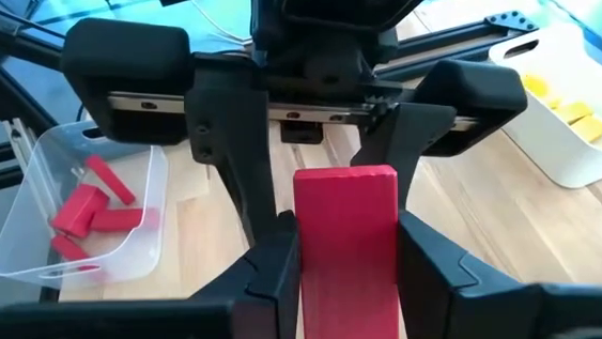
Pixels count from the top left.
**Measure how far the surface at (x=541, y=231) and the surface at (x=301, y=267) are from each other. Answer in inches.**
15.5

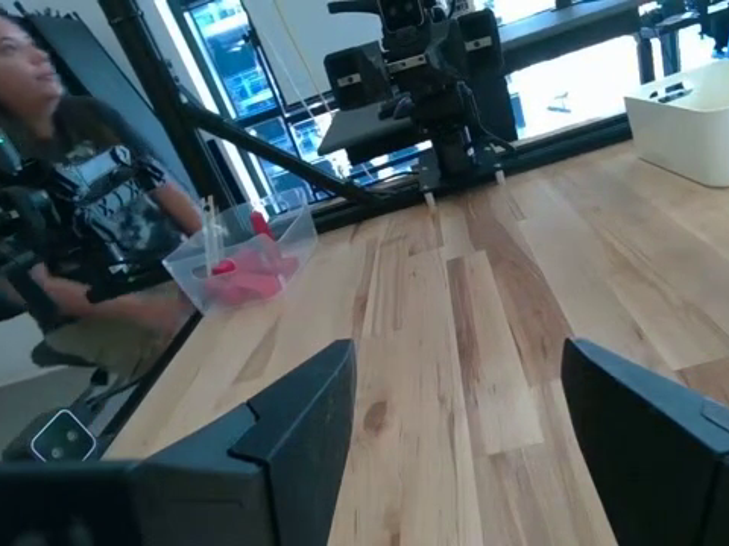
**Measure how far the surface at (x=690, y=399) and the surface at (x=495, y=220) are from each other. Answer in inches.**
21.0

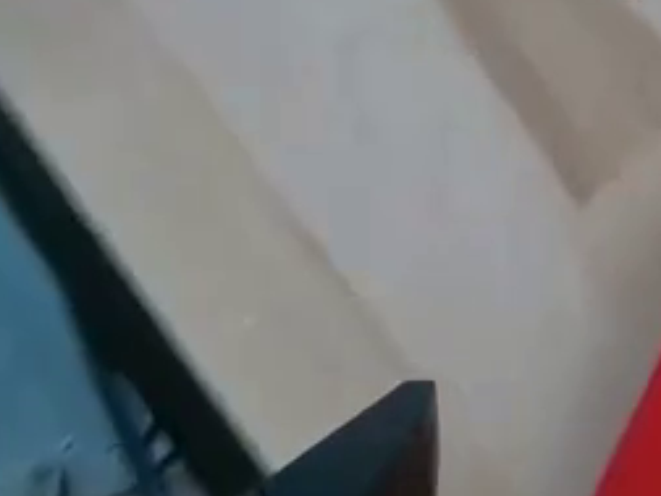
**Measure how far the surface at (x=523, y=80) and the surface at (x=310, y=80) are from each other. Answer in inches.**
2.0

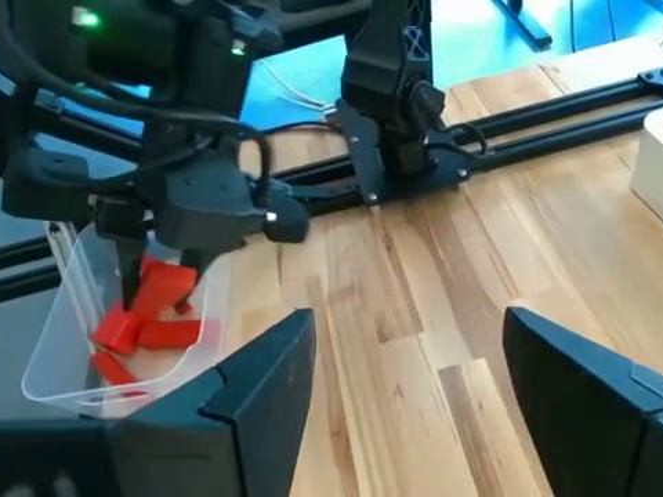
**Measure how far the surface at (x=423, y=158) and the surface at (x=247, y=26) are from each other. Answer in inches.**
10.7

